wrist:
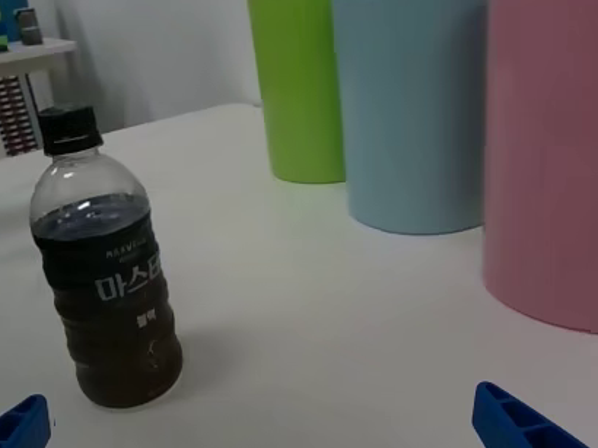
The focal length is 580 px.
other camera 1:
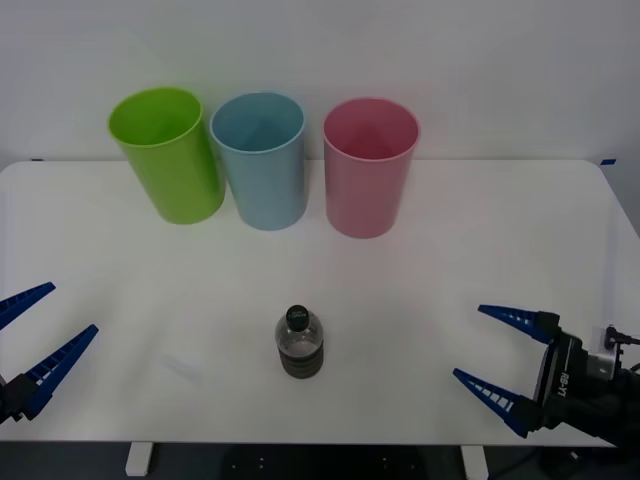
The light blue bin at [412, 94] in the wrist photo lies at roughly 47.1 centimetres from the camera.
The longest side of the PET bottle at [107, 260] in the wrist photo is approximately 18.1 centimetres.
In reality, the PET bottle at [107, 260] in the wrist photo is 6.6 centimetres wide.
